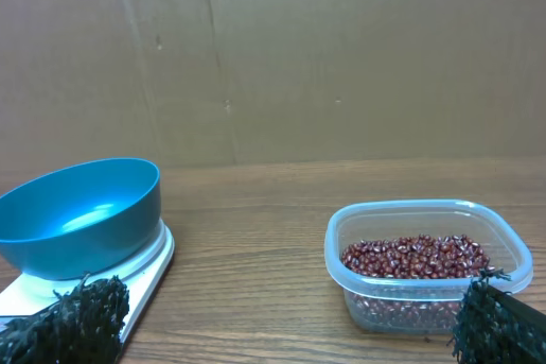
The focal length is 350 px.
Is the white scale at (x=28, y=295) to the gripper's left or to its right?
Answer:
Left
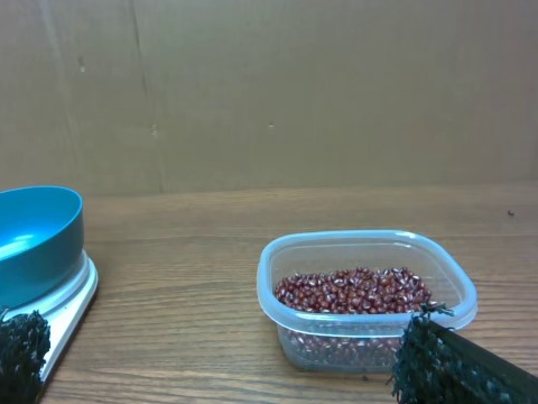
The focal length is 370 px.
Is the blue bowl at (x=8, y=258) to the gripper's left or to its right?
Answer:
Left
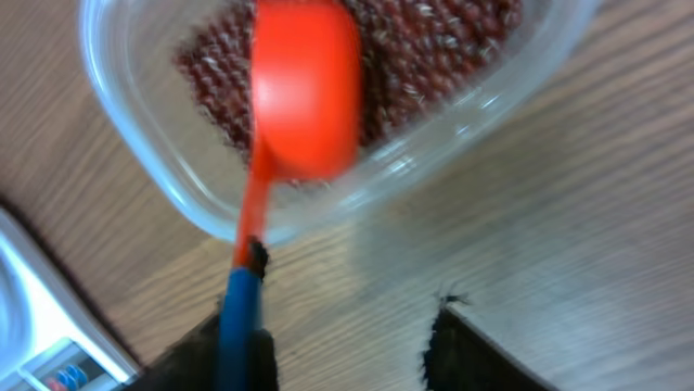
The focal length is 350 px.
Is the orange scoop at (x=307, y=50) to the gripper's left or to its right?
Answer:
Left
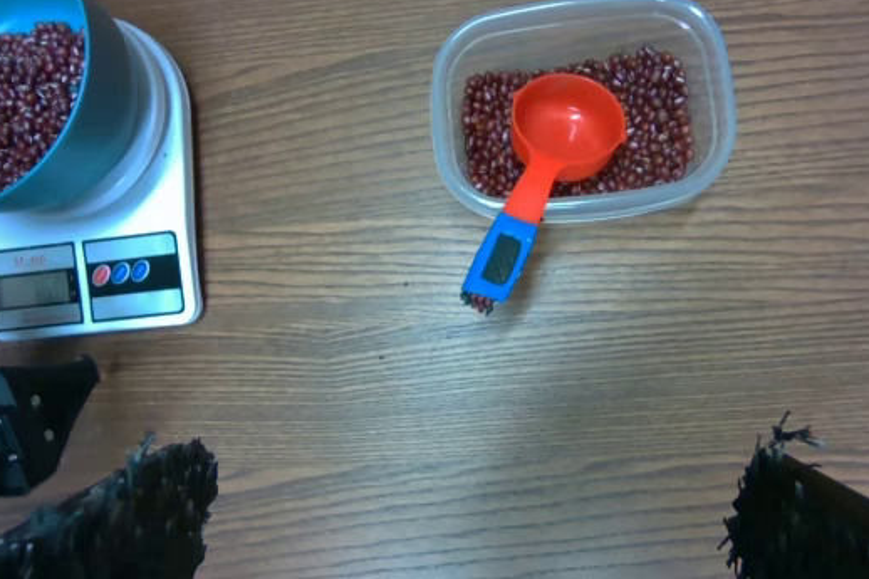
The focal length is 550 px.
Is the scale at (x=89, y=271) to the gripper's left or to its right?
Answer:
Left
